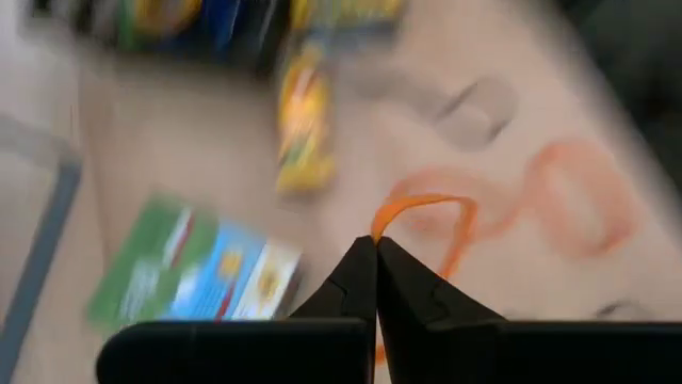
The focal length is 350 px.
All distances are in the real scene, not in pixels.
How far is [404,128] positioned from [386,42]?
7.1cm

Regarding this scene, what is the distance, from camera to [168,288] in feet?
0.602

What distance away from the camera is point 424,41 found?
251 mm

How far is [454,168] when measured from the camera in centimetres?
22.1

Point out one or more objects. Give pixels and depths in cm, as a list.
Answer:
- small green-white paper packet (192,271): 18.5 cm

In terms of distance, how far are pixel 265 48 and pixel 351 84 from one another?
0.063m

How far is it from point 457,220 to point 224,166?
6.13 inches

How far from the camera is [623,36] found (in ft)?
0.758

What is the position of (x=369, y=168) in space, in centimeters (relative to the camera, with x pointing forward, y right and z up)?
(22.5, 1.6, 1.8)

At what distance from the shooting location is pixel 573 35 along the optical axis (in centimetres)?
24.1

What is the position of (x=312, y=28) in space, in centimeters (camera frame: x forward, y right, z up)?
(23.7, -2.2, 11.5)

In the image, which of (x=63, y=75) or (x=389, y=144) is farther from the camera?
(x=63, y=75)

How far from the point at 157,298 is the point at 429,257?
0.504 ft

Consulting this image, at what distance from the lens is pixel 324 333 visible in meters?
0.035

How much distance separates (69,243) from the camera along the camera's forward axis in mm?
224

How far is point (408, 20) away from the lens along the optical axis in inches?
10.13

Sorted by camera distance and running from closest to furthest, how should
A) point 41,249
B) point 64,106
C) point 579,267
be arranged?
point 579,267, point 41,249, point 64,106

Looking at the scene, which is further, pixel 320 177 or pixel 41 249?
pixel 41 249
